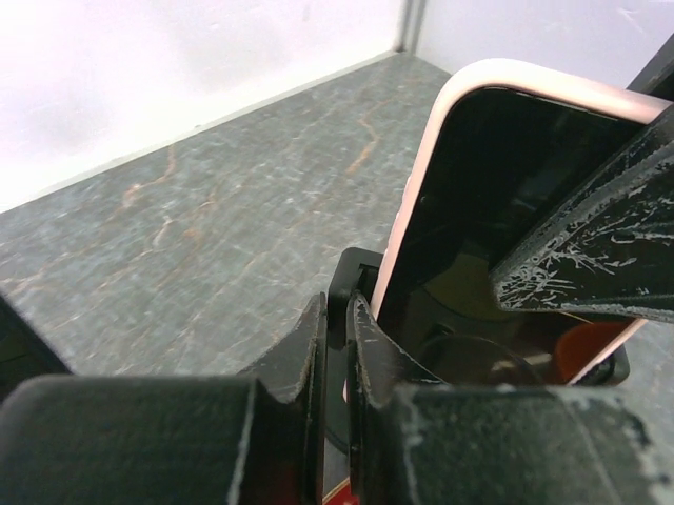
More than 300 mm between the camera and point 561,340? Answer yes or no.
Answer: no
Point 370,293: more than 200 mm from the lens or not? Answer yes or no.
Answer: no
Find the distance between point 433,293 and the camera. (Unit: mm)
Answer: 135 mm
